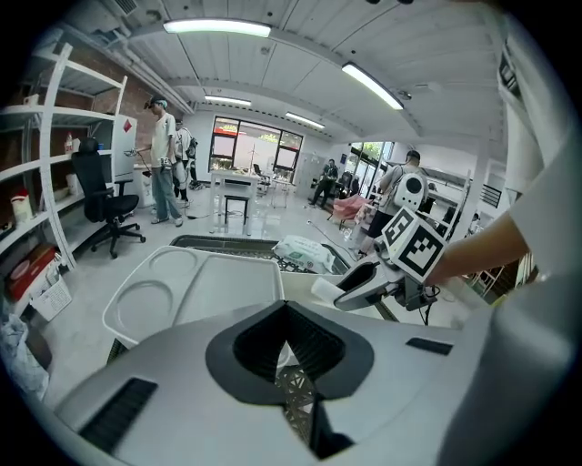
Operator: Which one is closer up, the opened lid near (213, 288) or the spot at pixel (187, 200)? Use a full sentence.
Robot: Depth-wise, of the opened lid near (213, 288) and the spot at pixel (187, 200), the nearer is the opened lid near (213, 288).
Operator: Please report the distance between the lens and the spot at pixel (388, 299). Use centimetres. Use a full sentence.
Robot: The estimated depth of the spot at pixel (388, 299) from the camera is 125.1 cm.
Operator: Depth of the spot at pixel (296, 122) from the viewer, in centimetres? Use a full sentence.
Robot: The z-distance from the camera to the spot at pixel (296, 122) is 435.1 cm.
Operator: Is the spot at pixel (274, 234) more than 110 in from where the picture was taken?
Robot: Nope
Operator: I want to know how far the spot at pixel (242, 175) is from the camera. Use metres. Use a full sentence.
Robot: Relative to the camera, the spot at pixel (242, 175) sits at a depth of 1.527 m.
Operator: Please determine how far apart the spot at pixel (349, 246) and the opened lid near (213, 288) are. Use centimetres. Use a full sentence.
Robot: The straight-line distance between the spot at pixel (349, 246) and the opened lid near (213, 288) is 245.3 cm.
